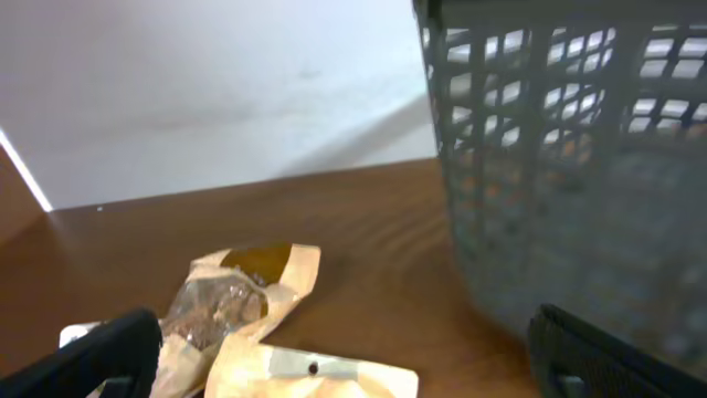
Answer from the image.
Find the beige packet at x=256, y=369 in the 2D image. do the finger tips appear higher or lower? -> higher
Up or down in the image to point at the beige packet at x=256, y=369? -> down
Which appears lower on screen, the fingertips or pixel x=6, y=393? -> pixel x=6, y=393
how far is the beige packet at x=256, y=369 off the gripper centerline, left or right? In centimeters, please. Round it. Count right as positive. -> -7
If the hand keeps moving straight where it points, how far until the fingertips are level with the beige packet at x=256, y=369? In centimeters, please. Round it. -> 11
